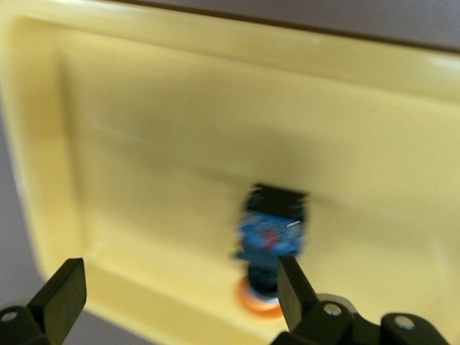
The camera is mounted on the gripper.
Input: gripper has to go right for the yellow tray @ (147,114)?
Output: nope
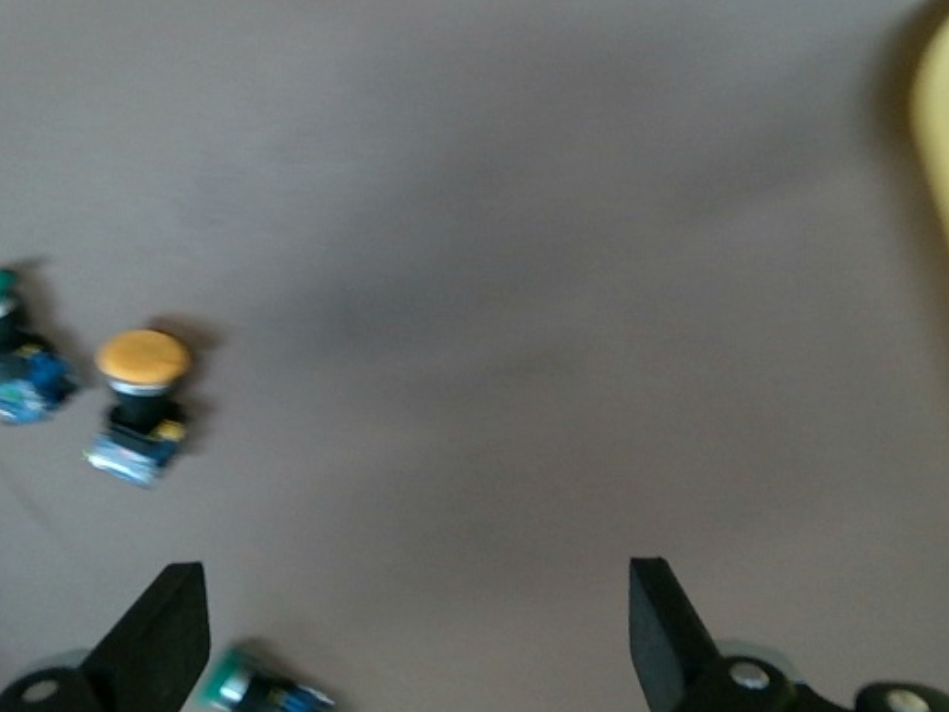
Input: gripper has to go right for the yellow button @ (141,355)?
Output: nope
